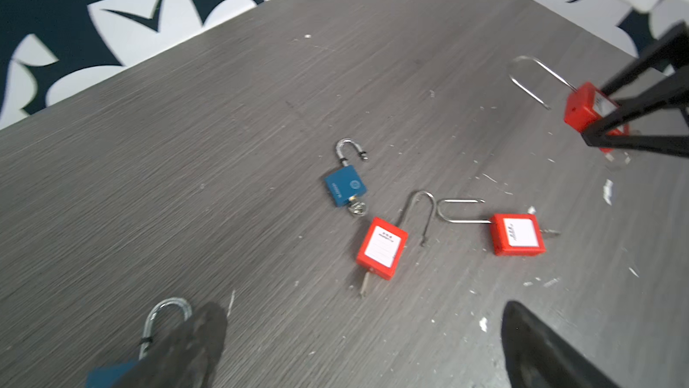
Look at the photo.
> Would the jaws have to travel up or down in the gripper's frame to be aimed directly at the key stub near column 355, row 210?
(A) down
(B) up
A
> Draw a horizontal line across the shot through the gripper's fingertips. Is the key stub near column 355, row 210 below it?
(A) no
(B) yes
A
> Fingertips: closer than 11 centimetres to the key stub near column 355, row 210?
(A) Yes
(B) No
B
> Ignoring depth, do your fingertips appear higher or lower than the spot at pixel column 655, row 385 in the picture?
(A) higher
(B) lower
A
